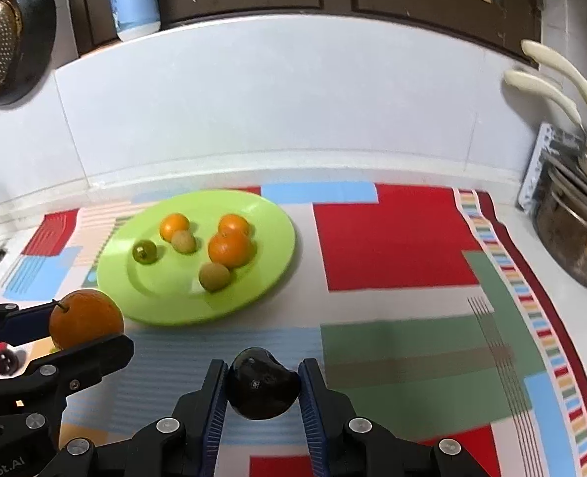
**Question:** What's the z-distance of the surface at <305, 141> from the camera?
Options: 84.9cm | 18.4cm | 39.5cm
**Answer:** 39.5cm

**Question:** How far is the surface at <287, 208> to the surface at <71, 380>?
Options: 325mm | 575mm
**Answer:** 325mm

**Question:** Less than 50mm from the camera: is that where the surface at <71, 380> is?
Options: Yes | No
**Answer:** No

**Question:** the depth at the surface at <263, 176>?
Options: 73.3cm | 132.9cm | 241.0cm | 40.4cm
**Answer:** 40.4cm

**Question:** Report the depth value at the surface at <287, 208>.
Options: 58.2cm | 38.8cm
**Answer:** 38.8cm

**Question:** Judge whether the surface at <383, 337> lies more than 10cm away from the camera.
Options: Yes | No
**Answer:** Yes

